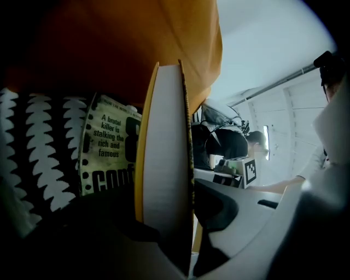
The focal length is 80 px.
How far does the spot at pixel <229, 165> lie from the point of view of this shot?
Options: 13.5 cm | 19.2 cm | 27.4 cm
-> 19.2 cm
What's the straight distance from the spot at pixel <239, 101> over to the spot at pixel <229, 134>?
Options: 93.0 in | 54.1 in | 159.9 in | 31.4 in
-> 159.9 in
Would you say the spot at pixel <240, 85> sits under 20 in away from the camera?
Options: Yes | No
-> No
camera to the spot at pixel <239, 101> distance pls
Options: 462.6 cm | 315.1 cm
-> 315.1 cm
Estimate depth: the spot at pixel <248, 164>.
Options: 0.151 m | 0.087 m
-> 0.151 m
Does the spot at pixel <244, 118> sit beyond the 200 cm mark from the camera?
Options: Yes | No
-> Yes
